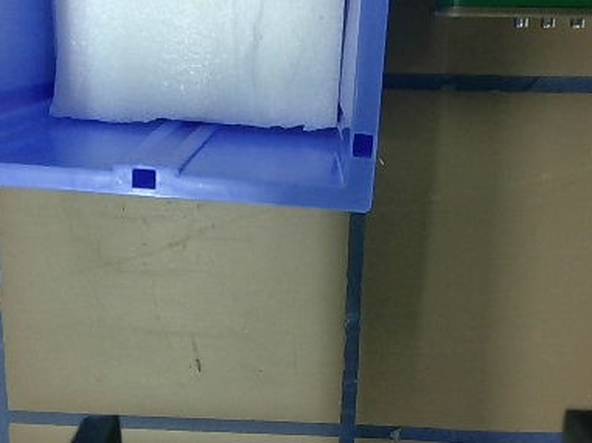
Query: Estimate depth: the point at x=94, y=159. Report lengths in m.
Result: 0.350 meters, roughly.
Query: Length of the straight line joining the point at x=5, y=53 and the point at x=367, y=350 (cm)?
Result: About 30.0 centimeters, straight-line.
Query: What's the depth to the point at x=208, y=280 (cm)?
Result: Maybe 49.8 centimeters.
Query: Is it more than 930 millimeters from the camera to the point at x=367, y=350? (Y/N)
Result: N
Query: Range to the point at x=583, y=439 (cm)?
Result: Looks like 13.0 centimeters.
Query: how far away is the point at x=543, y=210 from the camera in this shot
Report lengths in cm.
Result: 47.2 centimeters.
